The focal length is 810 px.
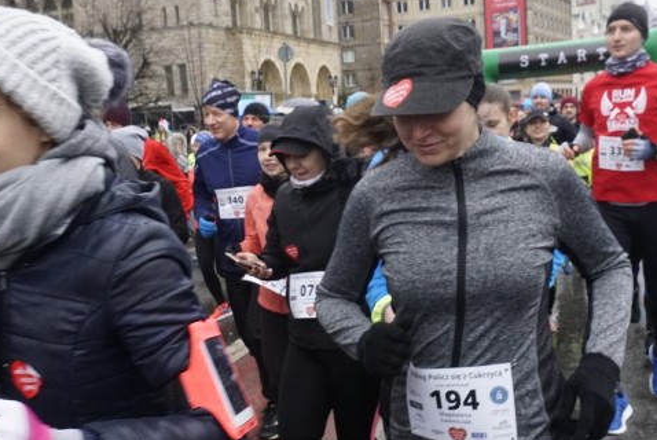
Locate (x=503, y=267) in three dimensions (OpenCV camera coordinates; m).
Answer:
(0.45, 0.12, 2.08)

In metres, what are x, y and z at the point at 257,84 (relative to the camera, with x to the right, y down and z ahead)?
(-5.02, -9.58, 57.69)

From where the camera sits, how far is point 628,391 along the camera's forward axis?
527cm

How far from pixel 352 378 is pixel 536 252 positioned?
1506mm

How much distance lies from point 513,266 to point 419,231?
27cm

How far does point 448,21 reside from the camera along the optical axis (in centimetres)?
216

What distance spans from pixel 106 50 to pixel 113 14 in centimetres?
5446

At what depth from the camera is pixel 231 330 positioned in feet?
25.8

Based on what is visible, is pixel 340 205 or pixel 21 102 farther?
pixel 340 205

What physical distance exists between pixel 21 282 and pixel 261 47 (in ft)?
206

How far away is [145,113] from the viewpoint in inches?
1399

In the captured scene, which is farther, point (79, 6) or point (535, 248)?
point (79, 6)

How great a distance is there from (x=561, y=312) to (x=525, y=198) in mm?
5636

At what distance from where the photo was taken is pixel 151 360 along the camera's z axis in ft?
5.23

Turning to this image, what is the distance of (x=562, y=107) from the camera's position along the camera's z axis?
12.2m

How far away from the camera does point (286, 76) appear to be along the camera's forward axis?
62.7 metres

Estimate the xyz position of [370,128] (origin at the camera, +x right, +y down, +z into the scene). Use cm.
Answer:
(15, -33, 290)

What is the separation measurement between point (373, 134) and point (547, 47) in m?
14.3

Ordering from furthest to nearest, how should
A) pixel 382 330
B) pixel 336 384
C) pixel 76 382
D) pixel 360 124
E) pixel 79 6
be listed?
pixel 79 6, pixel 336 384, pixel 360 124, pixel 382 330, pixel 76 382

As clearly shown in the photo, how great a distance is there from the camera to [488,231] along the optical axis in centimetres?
211

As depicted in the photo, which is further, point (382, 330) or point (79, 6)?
point (79, 6)

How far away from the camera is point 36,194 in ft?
5.28

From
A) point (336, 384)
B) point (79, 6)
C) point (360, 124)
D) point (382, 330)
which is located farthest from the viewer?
point (79, 6)
